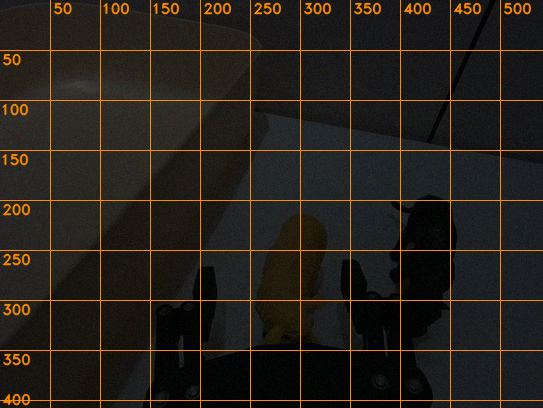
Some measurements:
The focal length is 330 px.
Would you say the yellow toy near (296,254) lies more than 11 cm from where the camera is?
yes

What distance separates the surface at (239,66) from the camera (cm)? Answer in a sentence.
It's 32.2 cm away.

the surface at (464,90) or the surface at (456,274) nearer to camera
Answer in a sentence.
I'd say the surface at (456,274).

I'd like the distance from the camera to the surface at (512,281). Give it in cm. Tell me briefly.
About 23.0 cm.

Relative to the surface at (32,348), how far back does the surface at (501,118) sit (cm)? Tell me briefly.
About 20.8 cm further away.

